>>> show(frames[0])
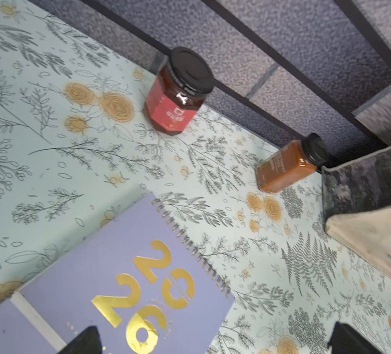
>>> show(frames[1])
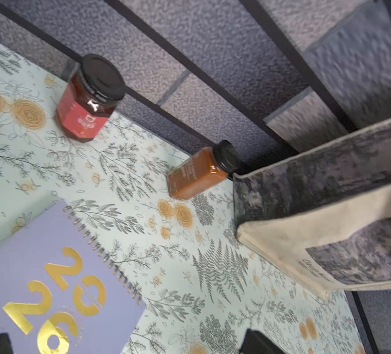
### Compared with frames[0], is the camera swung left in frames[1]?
no

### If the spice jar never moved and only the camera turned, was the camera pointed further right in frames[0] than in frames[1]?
no

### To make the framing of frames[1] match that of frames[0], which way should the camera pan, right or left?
left

